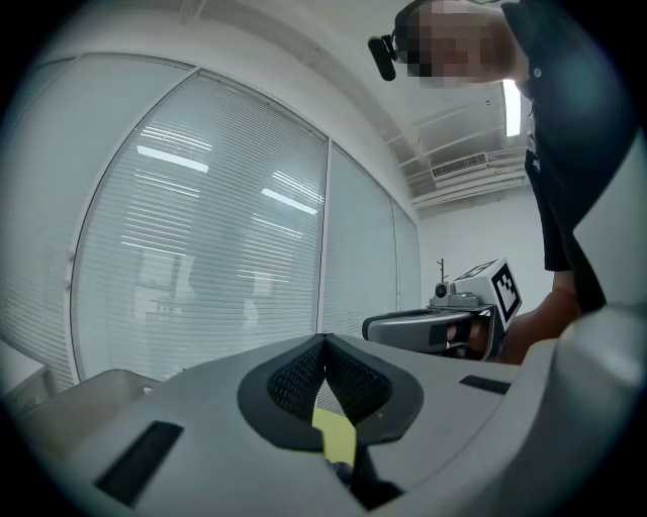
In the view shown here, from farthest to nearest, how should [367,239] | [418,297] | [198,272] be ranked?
[418,297], [367,239], [198,272]

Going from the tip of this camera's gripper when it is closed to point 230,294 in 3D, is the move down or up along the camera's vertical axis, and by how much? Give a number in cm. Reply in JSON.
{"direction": "down", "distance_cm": 8.5}

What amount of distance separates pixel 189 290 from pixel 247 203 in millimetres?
431

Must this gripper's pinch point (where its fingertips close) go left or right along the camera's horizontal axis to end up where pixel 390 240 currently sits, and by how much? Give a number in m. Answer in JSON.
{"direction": "right", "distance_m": 0.692}

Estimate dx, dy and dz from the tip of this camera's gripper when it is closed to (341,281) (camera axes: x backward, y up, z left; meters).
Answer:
(-0.846, -0.084, -0.103)

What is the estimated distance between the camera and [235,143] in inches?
22.88

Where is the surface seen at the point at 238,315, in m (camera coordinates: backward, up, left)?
(-0.551, -0.228, 0.348)

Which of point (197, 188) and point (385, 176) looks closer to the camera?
point (197, 188)

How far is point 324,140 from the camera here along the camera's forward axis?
1021mm

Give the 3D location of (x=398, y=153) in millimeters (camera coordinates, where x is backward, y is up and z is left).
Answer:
(-2112, 1786, -1264)

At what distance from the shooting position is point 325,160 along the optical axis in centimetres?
99.7

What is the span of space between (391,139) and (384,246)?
72.85 inches

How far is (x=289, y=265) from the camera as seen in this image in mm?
739

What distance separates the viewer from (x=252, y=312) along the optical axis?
59.2cm

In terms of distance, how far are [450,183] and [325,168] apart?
2.189m

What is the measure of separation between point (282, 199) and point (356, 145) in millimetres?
1177

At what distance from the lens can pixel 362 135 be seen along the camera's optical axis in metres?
1.471

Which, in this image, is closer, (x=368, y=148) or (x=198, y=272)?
(x=198, y=272)

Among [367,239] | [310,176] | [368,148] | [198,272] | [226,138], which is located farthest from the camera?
[368,148]

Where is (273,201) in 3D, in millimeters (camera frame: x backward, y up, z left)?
(-711, 291, 250)

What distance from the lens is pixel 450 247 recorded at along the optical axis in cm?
201.6

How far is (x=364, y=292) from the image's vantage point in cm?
110.7

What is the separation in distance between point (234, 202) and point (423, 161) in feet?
9.356

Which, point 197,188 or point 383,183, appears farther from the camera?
point 383,183

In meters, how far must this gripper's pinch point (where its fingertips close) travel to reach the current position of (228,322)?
0.598

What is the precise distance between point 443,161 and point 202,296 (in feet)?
11.296

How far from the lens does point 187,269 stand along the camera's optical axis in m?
0.445
